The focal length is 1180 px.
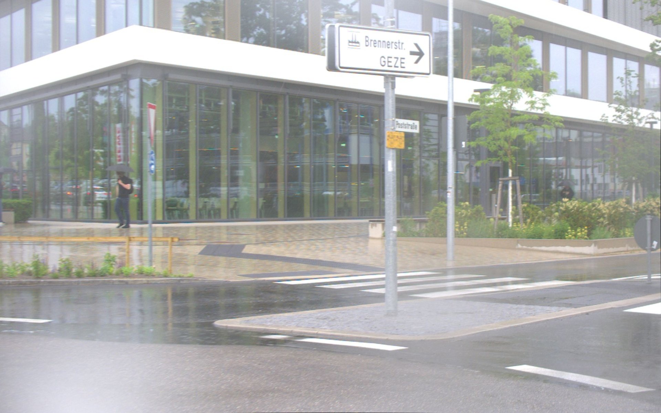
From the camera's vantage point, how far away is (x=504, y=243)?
29.7m

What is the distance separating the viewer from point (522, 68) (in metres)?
33.7

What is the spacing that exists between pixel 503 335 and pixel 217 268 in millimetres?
9472

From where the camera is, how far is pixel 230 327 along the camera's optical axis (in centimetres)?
1354

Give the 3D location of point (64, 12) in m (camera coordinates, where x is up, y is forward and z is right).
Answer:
(7.11, 44.58, -9.96)

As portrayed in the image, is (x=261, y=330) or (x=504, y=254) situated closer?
(x=261, y=330)

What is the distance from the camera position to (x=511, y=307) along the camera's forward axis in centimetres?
1583

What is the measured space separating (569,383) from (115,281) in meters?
10.7

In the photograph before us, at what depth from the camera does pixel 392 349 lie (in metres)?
11.6

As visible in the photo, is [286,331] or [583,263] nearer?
[286,331]

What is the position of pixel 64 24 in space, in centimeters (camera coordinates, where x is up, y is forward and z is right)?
(668, 4456, -998)

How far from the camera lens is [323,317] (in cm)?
1449

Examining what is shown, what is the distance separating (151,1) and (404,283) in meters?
20.3

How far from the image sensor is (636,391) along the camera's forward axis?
9.13 metres

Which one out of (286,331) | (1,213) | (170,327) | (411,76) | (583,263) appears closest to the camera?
(286,331)

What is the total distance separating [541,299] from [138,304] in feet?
24.1

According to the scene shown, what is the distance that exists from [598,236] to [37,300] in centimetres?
1470

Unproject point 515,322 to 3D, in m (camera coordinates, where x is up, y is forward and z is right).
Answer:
(-1.41, 13.89, 2.21)

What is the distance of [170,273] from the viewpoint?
65.1 feet

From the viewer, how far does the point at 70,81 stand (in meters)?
42.9

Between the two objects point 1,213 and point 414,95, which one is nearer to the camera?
point 1,213

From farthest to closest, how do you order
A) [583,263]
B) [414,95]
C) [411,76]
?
[414,95] → [583,263] → [411,76]

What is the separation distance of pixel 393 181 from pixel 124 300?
29165 millimetres
